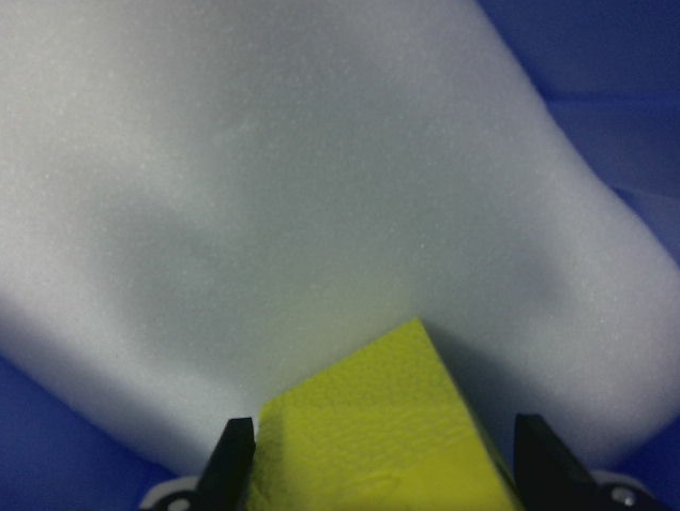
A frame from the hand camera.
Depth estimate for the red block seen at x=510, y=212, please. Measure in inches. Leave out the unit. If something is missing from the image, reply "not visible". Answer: not visible
